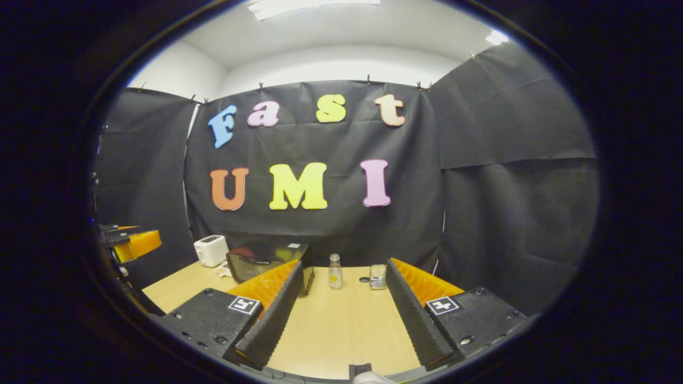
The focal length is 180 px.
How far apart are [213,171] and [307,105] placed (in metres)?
0.797

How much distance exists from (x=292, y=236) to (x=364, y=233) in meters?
0.407

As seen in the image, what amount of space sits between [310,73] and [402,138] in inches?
36.90

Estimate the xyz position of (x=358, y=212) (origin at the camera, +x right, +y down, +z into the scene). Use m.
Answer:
(0.088, 0.095, 0.908)

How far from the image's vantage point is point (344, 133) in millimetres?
936

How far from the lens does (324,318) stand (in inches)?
16.93

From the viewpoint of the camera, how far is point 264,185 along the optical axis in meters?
0.944

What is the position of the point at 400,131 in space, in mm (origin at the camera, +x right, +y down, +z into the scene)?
(353, -439, 905)

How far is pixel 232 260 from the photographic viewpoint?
1.803 feet

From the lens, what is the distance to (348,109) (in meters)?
0.939

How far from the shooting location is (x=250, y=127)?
0.955 m

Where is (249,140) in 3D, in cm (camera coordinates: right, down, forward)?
(-60.3, -42.0, 94.4)

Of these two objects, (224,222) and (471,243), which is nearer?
(471,243)

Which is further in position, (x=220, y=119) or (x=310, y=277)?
(x=220, y=119)

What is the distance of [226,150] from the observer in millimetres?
930

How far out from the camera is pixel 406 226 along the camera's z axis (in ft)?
2.935

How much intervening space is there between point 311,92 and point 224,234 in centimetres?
121.6

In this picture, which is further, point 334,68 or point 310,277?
point 334,68

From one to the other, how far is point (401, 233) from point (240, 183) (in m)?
1.031

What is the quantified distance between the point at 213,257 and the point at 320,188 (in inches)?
31.24

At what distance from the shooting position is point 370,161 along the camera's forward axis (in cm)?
90.4
